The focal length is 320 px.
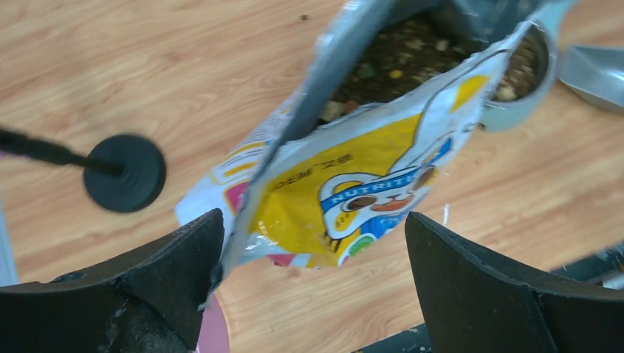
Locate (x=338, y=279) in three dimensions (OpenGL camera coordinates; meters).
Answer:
(0.026, -0.128, -0.405)

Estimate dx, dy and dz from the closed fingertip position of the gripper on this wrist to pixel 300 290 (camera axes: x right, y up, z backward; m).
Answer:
(-0.020, -0.124, -0.255)

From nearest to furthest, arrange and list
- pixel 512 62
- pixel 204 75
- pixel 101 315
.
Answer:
pixel 101 315 < pixel 512 62 < pixel 204 75

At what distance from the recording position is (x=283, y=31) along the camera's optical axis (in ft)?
1.506

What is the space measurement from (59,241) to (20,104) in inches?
8.35

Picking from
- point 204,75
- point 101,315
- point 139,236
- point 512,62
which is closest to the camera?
point 101,315

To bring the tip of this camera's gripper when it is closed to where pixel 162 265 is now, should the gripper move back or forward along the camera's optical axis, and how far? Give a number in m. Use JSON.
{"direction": "back", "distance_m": 0.061}

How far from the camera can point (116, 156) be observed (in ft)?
1.379

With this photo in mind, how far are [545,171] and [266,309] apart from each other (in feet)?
1.337

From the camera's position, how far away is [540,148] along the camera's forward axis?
1.382 feet

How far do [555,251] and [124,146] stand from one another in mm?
579

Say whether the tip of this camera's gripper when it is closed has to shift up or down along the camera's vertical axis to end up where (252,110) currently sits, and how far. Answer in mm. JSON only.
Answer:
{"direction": "up", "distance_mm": 114}

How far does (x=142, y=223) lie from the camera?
1.390 feet

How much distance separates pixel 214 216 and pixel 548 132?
0.466 metres

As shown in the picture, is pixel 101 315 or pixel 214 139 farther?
pixel 214 139

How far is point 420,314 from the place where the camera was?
395mm

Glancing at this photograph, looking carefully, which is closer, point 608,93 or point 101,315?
point 101,315

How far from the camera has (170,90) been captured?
45.1cm

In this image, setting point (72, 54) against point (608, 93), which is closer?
point (608, 93)

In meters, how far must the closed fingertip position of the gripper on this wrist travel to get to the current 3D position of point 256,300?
0.299

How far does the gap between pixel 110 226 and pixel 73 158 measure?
12.7 cm

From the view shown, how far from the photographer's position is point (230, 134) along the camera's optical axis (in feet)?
1.438

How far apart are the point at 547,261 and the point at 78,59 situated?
27.80 inches

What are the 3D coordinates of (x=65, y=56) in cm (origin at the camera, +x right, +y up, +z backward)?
(-37.2, 18.3, -46.4)

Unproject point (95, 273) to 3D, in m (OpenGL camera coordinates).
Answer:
(-0.053, -0.022, -0.075)

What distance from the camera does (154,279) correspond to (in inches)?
3.29

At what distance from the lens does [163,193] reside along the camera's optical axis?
1.407 feet
